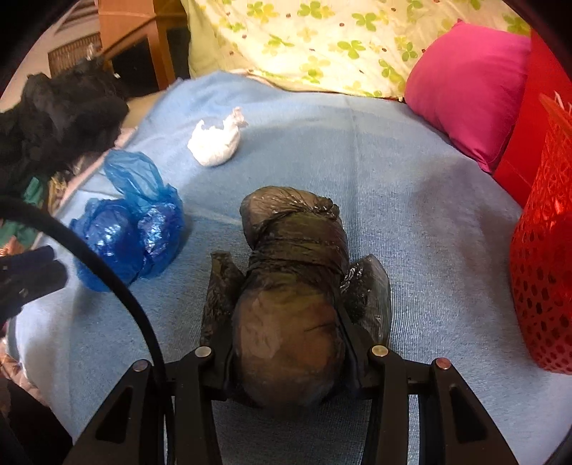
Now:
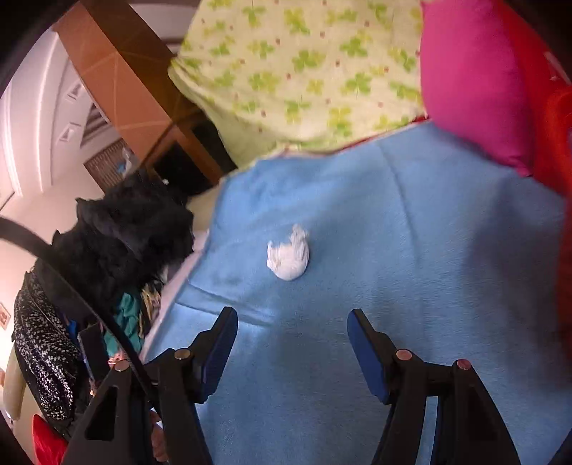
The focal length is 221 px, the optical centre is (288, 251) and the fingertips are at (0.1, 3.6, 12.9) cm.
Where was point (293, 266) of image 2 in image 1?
[217, 149]
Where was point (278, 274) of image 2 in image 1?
[197, 156]
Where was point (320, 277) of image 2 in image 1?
[244, 167]
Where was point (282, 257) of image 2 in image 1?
[209, 139]
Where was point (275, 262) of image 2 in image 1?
[199, 142]
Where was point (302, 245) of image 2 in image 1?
[235, 130]
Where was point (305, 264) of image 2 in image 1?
[231, 152]
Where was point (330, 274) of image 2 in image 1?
[256, 167]
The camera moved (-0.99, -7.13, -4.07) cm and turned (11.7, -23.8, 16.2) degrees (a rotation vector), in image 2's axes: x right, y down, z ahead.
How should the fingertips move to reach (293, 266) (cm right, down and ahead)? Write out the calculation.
In image 1: (217, 149)
Lens distortion: too large to triangulate
Estimated depth ~ 29.3 cm
Right of the camera = (x - centre x) * depth / focal length = (293 - 288) * 29.3 / 221 = 0.7 cm
Down from the camera = (y - centre y) * depth / focal length = (266 - 251) * 29.3 / 221 = 2.0 cm
From the fingertips = (right, down, depth) - fingertips = (0.7, 2.0, 29.3) - (0.1, 3.6, 12.9) = (0.6, -1.6, 16.4) cm
If I closed now, would that point be between the fingertips? no
